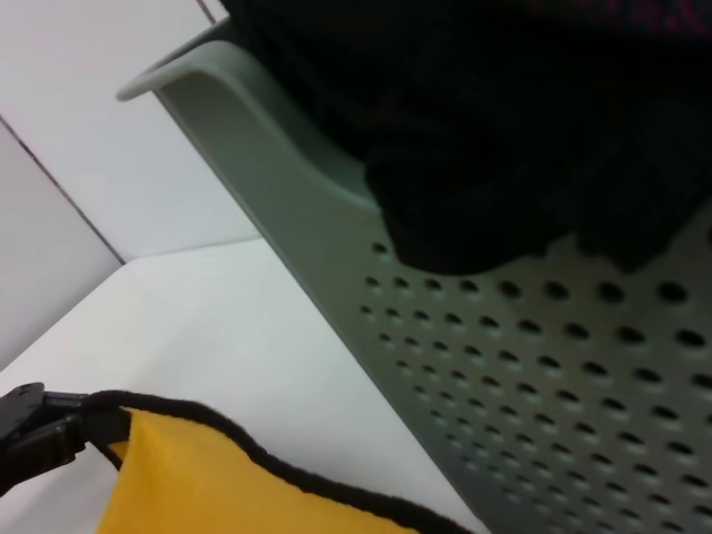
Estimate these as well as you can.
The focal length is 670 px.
Input: How far does pixel 253,414 lie from the point of view of this shot, in mm?
Output: roughly 387 millimeters
Input: If I'm looking through this camera, how far away is pixel 215,141, in mm?
Output: roughly 157 millimeters
Input: How far would I have to move to get from pixel 372,335 to pixel 168,197 in a straight line, in mm?
Output: roughly 538 millimeters
Input: Determine whether pixel 372,335 is positioned at a distance of less than 300 millimeters from the camera. Return a boolean.
Output: true
Input: Where along the depth axis is pixel 92,187, counting from the camera, in mm?
Output: roughly 743 millimeters
Input: Less than 300 millimeters from the camera: is that where pixel 671,383 is? Return a boolean.
Output: true
